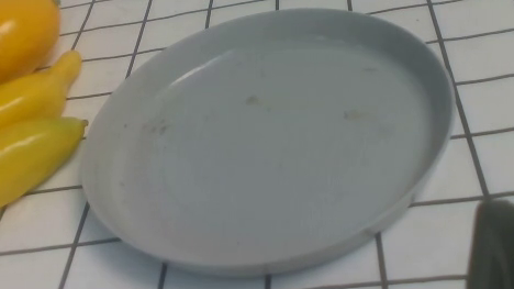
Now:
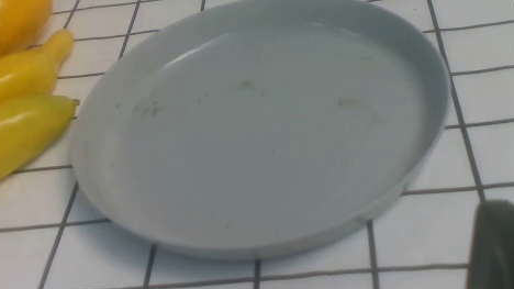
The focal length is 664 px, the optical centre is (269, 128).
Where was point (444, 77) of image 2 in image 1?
[448, 87]
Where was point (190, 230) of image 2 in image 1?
[200, 247]
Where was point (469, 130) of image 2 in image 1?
[475, 139]
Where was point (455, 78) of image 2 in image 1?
[459, 88]
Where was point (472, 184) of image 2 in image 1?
[480, 193]
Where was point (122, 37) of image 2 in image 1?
[129, 57]
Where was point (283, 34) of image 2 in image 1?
[288, 49]
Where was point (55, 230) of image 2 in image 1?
[67, 250]
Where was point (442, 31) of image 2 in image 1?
[445, 41]
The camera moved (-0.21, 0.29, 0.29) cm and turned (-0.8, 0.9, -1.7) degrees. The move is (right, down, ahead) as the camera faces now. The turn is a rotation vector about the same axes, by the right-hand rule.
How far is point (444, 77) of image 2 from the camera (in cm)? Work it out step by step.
Same point in image 1: (448, 87)
Lens distortion: small
Corrected for the turn = (448, 87) rotated by (0.8, -0.9, 1.7) degrees = (438, 83)
Disparity in x = 438 - 444 = -6 px, too small to triangulate
Estimated depth ≈ 33.6 cm
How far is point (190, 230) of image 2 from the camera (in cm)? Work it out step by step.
Same point in image 1: (200, 247)
Lens distortion: small
Corrected for the turn = (200, 247) rotated by (0.8, -0.9, 1.7) degrees = (186, 235)
Disparity in y = 235 - 230 = 5 px, too small to triangulate
Estimated depth ≈ 31.1 cm
